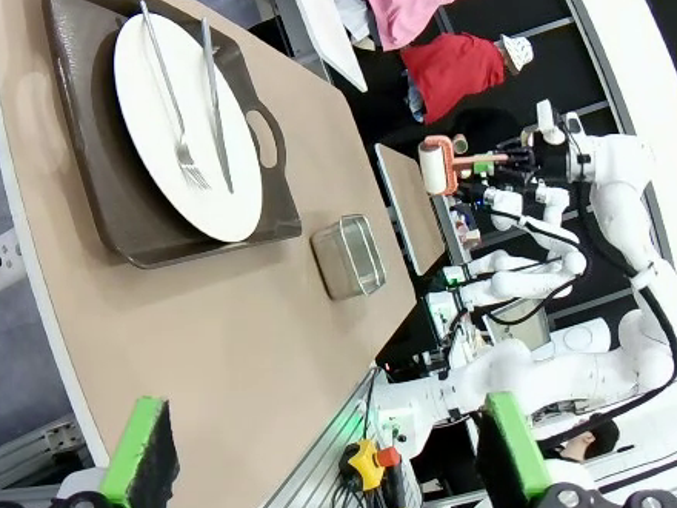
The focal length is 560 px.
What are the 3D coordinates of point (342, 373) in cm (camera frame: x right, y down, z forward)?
(0.6, 16.8, 77.8)

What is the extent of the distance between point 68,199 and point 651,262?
957 millimetres

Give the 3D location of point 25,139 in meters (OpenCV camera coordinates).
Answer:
(-0.220, -0.081, 0.346)

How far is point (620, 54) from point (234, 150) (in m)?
4.564

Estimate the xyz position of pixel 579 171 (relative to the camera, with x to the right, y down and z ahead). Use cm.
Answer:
(43.8, -14.9, 94.6)

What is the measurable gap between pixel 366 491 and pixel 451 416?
1.100 ft

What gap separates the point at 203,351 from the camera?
1.576 ft

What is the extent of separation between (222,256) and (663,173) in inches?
187.64

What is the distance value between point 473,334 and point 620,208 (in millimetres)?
2104

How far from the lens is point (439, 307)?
242.0cm

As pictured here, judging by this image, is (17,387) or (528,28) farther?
(528,28)

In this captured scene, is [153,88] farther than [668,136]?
No

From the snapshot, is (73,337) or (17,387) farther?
(17,387)

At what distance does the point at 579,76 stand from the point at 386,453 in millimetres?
4442

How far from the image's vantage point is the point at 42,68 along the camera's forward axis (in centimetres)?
37.8

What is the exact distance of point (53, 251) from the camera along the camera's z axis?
1.138 feet

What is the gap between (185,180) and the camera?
515mm

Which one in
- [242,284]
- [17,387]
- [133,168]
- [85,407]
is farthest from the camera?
[17,387]

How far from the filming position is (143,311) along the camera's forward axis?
1.378ft

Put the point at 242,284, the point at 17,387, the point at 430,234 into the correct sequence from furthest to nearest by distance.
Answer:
the point at 430,234 > the point at 17,387 > the point at 242,284

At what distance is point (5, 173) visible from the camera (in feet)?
1.089

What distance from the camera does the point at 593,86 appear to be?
4.453 m

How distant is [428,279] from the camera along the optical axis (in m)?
2.515
